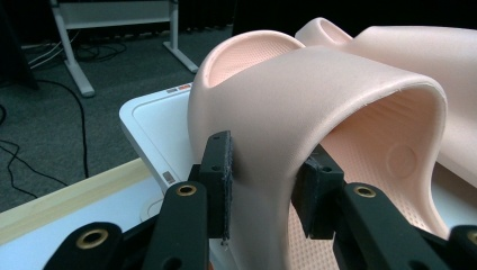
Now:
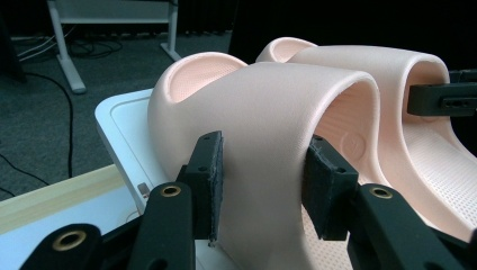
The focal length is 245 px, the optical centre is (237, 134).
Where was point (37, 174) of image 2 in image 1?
[56, 177]
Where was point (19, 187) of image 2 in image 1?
[41, 189]
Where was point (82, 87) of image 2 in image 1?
[91, 90]
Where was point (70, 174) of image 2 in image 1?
[86, 175]
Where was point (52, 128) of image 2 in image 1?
[66, 132]
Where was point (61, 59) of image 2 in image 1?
[68, 64]
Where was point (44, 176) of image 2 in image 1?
[63, 177]
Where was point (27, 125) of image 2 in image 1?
[43, 130]
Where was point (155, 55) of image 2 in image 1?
[159, 54]
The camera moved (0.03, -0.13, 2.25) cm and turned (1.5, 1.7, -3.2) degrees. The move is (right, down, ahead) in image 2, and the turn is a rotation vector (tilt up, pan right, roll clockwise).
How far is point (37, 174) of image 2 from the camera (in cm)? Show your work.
Match in image 1: (56, 177)
Lens distortion: small
With the camera's turn undone = (56, 177) rotated by (-1.5, -1.7, 3.2) degrees = (41, 174)
Shift in x = 41 - 37 = 4 px, too small to triangulate
Estimated depth ≈ 99.9 cm
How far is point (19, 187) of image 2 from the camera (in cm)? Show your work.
Match in image 1: (41, 189)
Lens distortion: small
With the camera's turn undone = (41, 189) rotated by (-1.5, -1.7, 3.2) degrees = (25, 186)
Shift in x = 25 - 19 = 6 px, too small to triangulate
Estimated depth ≈ 94.8 cm
